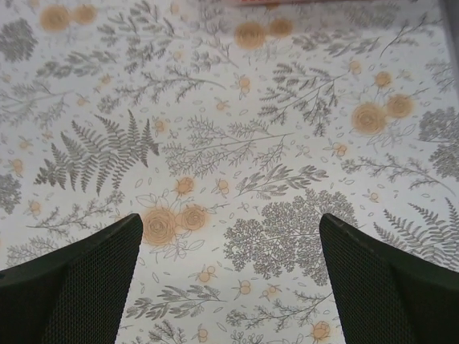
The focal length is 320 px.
### Would the hand remain short of the floral table cloth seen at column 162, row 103 following a 38 centimeters forward move along its axis?
no

### Tell me the sideways offset of the floral table cloth relative to the end effector. Answer in cm. No need to be exact. Answer in a sentence.
Seen from the wrist camera, the floral table cloth is offset from the fingertips by 9 centimeters left.

